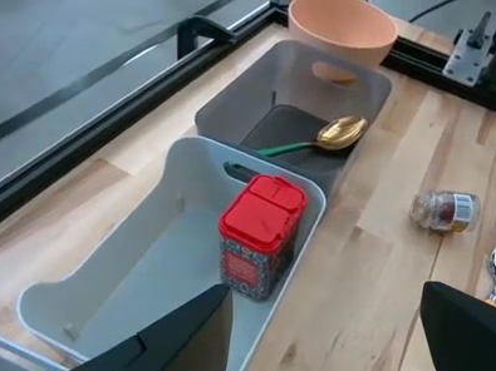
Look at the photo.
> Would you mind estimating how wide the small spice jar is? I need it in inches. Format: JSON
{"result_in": 1.7}
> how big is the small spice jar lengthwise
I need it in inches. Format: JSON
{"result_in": 2.6}
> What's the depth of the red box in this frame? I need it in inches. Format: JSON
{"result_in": 11.2}
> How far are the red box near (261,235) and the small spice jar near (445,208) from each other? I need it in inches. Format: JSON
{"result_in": 8.4}
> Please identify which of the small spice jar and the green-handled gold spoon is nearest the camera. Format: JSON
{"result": "small spice jar"}
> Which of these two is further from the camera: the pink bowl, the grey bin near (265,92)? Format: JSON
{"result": "pink bowl"}
